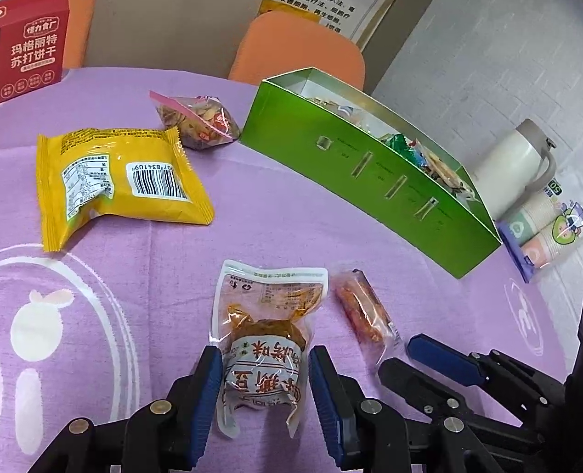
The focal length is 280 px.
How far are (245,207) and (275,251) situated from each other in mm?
41

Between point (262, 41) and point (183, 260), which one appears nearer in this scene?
point (183, 260)

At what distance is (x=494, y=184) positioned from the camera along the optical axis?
0.49 m

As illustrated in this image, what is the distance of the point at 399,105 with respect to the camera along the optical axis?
90.4 cm

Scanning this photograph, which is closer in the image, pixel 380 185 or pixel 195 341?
pixel 195 341

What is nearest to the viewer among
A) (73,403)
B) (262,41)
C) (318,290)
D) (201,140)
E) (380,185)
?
(73,403)

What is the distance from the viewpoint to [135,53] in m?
0.52

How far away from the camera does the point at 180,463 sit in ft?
0.17

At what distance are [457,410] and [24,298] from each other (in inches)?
8.28

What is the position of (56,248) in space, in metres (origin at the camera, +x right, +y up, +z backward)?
(-0.115, -0.001, -0.105)

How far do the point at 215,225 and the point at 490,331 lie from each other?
297 mm

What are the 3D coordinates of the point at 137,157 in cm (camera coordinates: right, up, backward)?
(-8.5, 4.8, -14.0)

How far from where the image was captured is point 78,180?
0.11 m

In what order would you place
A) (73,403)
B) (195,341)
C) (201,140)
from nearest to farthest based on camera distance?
(73,403) → (195,341) → (201,140)

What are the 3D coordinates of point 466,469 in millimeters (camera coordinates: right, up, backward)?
(51, -60, -46)

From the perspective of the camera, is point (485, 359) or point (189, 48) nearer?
point (485, 359)

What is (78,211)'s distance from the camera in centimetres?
11.0

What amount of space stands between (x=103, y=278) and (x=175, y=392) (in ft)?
0.25

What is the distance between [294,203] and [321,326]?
10.3cm

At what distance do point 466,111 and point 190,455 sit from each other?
3.017 feet

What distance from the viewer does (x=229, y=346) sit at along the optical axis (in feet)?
0.40

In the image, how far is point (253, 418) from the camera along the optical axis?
10.6 cm

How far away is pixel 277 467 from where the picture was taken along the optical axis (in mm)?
94
